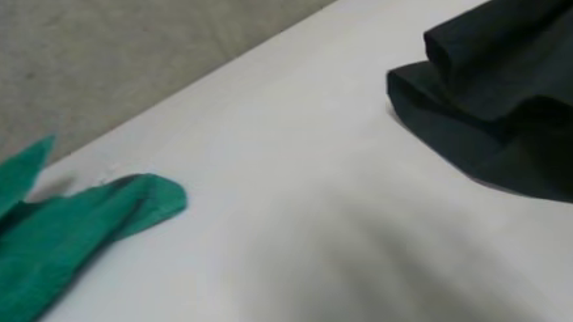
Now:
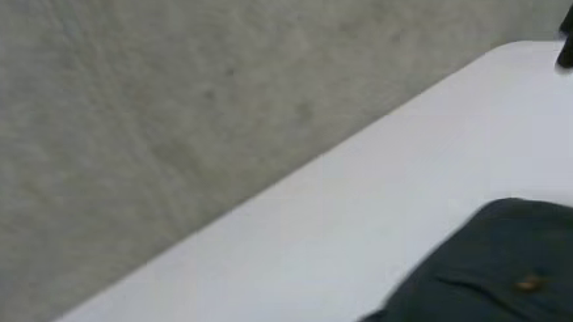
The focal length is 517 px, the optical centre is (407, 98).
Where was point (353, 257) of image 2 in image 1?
[383, 45]
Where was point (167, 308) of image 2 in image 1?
[216, 101]
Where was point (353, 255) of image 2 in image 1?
[383, 45]
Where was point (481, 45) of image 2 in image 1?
out of view
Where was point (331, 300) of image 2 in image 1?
[360, 75]
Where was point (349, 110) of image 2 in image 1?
out of view
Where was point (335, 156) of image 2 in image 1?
out of view
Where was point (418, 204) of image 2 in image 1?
[448, 4]
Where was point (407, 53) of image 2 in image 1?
out of view
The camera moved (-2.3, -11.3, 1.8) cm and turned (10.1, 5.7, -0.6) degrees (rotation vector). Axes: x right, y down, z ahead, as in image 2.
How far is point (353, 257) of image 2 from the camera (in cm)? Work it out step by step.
Same point in image 1: (383, 45)
Lens distortion: small
Without the rotation = (383, 45) rotated by (-10.1, -5.7, 0.6) degrees = (331, 136)
Parallax in y = 136 - 257 = -121 px
Pixels from centre = 136 - 98 = 38 px
Depth = (focal length * move down - pixels from centre * move ahead) / parallax = (517 * (-11.3) - 38 * 1.8) / (-121) = (-5842.1 - 68.4) / (-121) = -5910.5 / (-121) = 48.8 cm
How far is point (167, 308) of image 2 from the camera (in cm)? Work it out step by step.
Same point in image 1: (216, 101)
Lens distortion: small
Without the rotation = (216, 101) rotated by (-10.1, -5.7, 0.6) degrees = (151, 193)
Parallax in y = 193 - 308 = -115 px
Pixels from centre = 193 - 98 = 95 px
Depth = (focal length * move down - pixels from centre * move ahead) / parallax = (517 * (-11.3) - 95 * 1.8) / (-115) = (-5842.1 - 171) / (-115) = -6013.1 / (-115) = 52.3 cm
